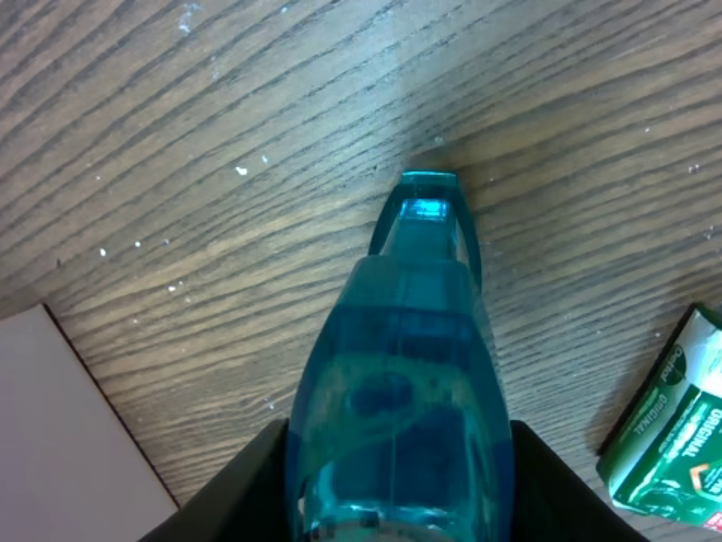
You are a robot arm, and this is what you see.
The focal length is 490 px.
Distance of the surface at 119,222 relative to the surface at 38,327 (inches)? 2.6 in
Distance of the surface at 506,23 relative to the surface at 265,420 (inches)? 7.9 in
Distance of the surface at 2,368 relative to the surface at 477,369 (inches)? 8.4 in
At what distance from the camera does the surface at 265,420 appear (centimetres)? 24.0 cm
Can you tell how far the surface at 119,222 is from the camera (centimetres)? 21.4 cm
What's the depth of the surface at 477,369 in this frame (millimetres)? 73 mm
